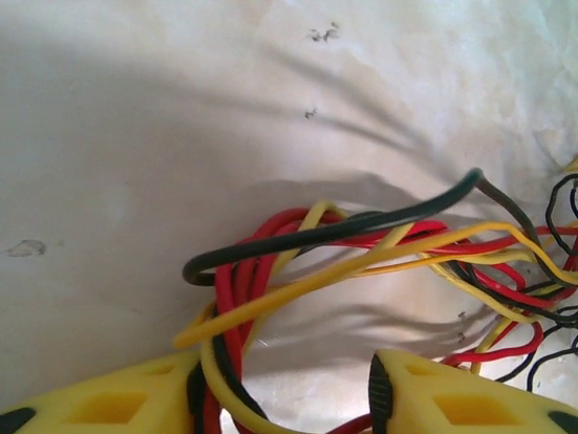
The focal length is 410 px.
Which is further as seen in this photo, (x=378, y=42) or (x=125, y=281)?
(x=378, y=42)

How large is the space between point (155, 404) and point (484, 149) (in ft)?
0.455

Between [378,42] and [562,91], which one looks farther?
[562,91]

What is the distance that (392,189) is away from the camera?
0.411ft

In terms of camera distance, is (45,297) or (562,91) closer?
(45,297)

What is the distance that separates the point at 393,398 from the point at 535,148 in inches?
5.81

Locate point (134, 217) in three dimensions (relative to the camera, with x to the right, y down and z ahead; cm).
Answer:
(-3.1, 0.0, 8.2)

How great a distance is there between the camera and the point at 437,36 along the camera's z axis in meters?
0.133

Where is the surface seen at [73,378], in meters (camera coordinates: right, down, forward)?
(-0.041, 0.031, 0.078)

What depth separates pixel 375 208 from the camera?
12.2 cm

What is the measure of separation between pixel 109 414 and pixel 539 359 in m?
0.194

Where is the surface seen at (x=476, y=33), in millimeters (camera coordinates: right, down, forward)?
(66, -65, 145)

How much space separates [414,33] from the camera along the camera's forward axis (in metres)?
0.126

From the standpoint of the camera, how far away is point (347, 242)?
111mm

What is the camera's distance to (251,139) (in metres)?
0.096

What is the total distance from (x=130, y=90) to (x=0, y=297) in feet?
0.145

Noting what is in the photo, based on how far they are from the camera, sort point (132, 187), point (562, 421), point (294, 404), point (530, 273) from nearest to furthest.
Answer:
point (562, 421)
point (132, 187)
point (294, 404)
point (530, 273)

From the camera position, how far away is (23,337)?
73 millimetres

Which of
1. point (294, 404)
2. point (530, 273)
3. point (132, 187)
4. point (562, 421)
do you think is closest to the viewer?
point (562, 421)

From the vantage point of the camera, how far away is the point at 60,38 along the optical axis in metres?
0.073

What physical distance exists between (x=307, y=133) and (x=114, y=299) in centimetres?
6.0

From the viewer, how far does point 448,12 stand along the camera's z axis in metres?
0.135

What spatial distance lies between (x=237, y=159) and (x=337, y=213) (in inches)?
1.18
